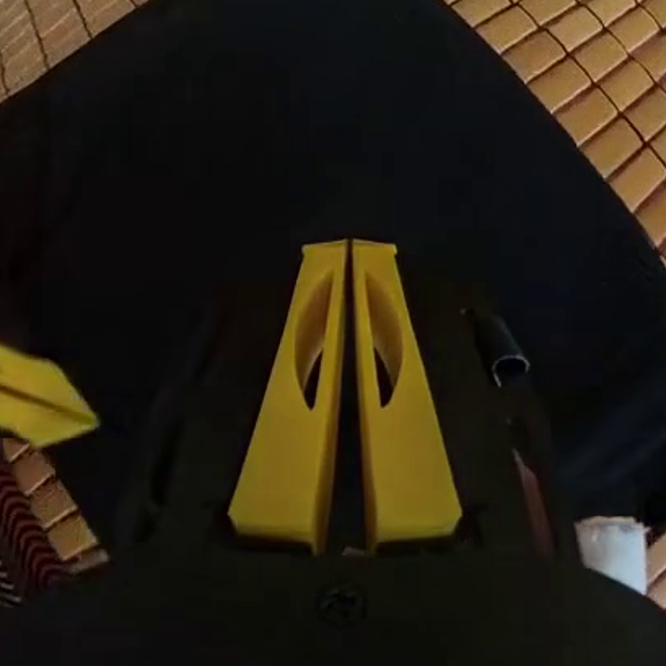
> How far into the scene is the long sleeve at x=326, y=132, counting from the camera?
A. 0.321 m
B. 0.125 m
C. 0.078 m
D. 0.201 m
D.
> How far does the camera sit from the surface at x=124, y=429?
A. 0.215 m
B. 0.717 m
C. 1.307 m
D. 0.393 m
A.
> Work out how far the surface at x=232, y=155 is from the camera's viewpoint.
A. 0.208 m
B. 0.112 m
A.
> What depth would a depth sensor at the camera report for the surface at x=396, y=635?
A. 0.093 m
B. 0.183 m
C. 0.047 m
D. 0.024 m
C.
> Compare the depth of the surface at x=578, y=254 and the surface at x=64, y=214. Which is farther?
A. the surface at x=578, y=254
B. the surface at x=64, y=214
B.
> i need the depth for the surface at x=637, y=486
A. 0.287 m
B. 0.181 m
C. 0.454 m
B.
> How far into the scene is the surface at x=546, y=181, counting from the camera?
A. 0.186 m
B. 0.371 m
A.
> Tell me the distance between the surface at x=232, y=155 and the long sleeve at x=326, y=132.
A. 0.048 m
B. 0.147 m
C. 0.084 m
A.
